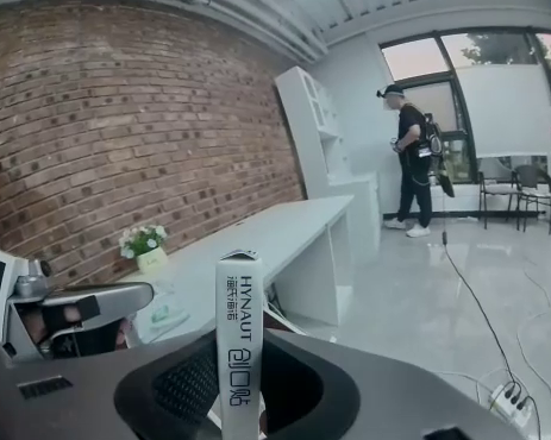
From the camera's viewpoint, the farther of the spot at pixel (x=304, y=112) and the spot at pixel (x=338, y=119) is the spot at pixel (x=338, y=119).
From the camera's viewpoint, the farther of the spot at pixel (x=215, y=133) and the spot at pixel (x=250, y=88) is the spot at pixel (x=250, y=88).
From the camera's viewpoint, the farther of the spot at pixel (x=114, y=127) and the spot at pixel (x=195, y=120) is the spot at pixel (x=195, y=120).
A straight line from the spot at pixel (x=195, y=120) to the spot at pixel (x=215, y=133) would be 15cm long.
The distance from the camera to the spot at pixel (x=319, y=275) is 98cm.
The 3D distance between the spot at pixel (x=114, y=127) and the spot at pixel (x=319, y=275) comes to 126cm.
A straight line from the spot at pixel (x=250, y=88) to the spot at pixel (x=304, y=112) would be 50cm long.
